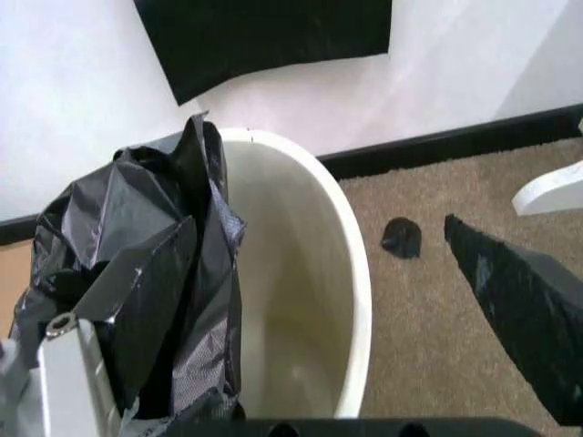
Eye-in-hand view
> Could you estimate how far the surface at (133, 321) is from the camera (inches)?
3.2
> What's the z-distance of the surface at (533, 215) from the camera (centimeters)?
46.6
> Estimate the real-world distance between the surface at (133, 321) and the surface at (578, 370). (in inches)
4.3
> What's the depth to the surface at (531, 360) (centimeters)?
7.9
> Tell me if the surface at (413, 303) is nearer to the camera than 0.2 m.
No
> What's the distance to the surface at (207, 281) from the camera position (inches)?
5.6
